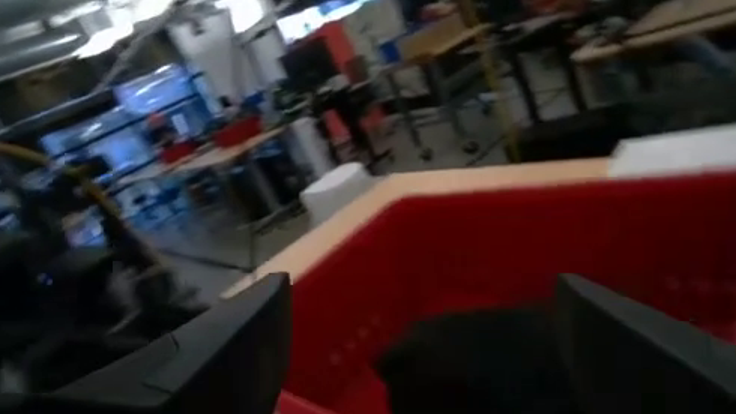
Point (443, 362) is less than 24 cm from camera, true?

no

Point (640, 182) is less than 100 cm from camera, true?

yes

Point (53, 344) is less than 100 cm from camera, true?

yes

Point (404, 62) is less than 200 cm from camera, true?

no

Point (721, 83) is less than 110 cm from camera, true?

no

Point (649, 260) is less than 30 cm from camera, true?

no

